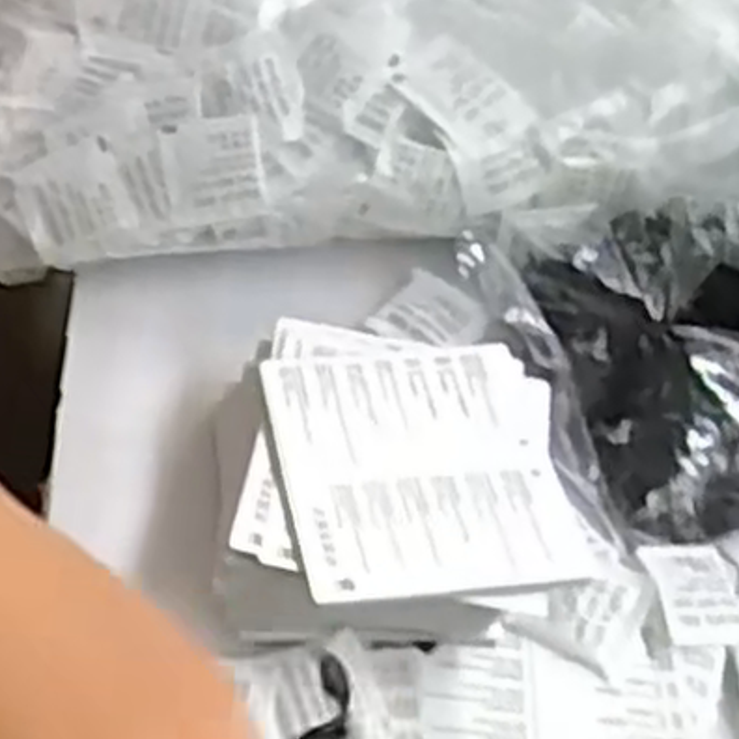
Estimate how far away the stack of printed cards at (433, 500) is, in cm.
45.4
